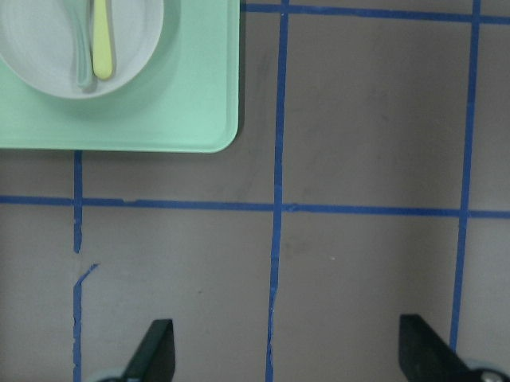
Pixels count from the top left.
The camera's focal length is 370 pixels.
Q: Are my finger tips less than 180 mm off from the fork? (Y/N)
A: N
